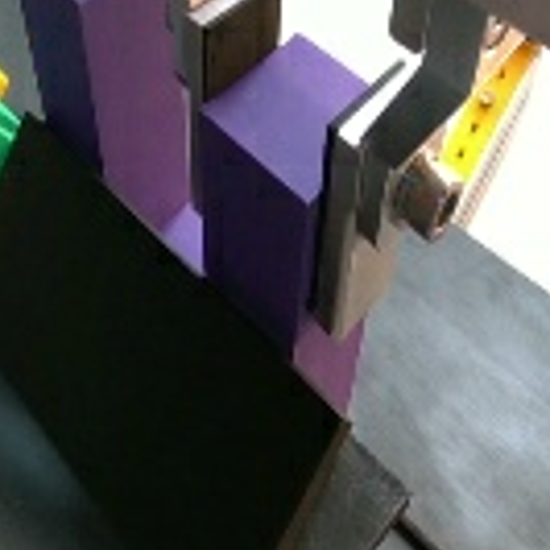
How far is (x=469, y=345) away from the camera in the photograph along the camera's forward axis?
0.429 metres

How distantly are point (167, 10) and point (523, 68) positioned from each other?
46.3 cm

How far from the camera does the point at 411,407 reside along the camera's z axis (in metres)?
0.395

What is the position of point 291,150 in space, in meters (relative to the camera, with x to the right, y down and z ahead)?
(0.003, -0.017, 0.126)

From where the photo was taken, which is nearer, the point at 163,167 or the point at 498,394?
the point at 163,167

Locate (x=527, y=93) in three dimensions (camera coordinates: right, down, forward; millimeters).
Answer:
(218, -117, 586)

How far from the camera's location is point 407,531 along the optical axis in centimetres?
35.2

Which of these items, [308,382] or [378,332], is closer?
[308,382]

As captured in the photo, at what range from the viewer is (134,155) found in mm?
182

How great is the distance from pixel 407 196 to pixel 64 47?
0.095 metres

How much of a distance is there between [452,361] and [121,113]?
300mm

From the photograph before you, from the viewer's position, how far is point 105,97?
16.7 centimetres

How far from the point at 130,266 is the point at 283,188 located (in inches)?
2.17

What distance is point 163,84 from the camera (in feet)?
0.594

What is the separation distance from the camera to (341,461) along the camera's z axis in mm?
208

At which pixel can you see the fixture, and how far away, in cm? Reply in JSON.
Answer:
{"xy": [159, 415], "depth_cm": 15.0}

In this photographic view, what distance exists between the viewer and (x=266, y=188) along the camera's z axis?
12.6cm

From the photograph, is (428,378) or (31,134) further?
(428,378)
